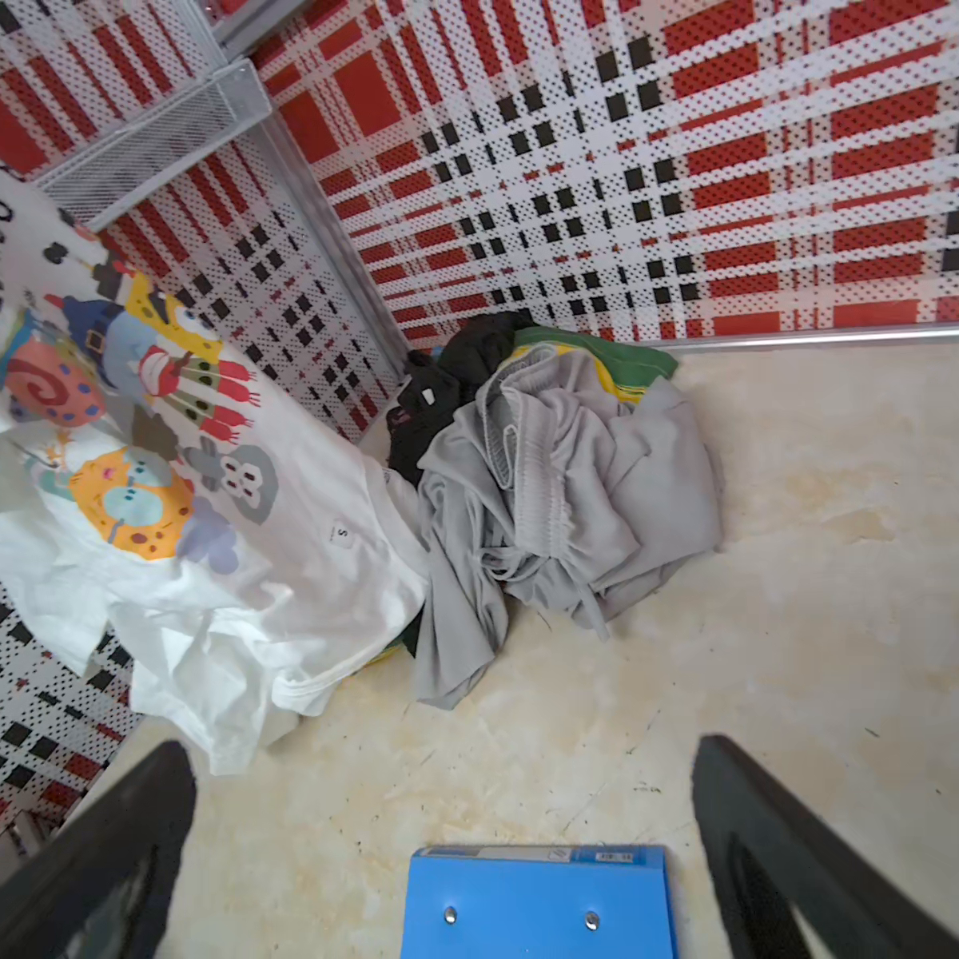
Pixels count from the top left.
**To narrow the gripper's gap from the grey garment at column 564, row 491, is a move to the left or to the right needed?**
right

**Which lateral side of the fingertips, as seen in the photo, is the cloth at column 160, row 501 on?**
left

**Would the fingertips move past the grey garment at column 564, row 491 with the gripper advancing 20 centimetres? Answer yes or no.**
no

